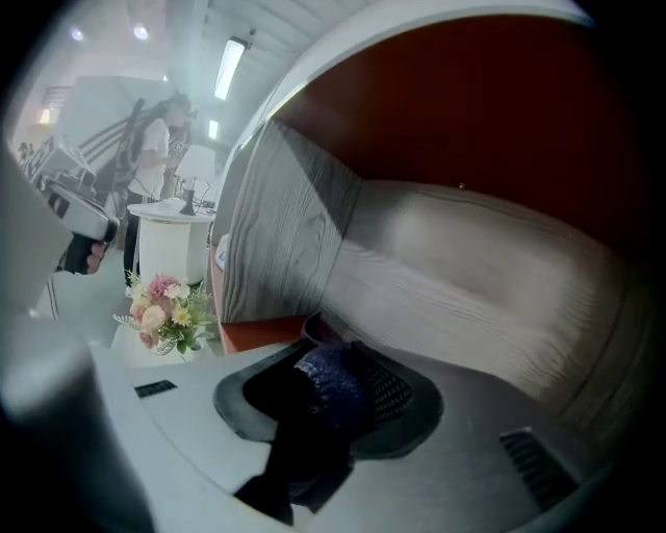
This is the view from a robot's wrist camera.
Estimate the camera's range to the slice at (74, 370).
Slice not visible.
What's the camera depth reading for the red shelf board at (258, 333)?
Roughly 153 mm.
